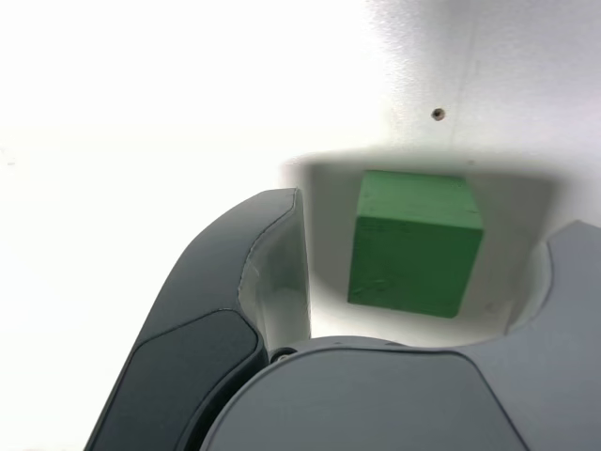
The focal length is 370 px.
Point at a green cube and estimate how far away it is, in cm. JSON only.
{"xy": [418, 230], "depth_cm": 11.3}
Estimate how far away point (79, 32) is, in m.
0.141
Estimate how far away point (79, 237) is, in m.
0.195
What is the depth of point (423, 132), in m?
0.132
